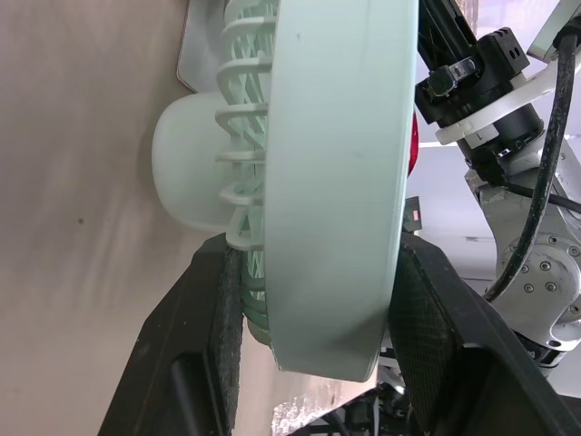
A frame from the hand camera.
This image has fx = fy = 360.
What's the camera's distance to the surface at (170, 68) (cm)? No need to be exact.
~16 cm
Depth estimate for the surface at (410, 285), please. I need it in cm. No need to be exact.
~7 cm
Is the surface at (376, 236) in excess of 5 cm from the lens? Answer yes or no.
yes
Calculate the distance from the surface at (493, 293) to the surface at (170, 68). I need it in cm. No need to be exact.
~22 cm
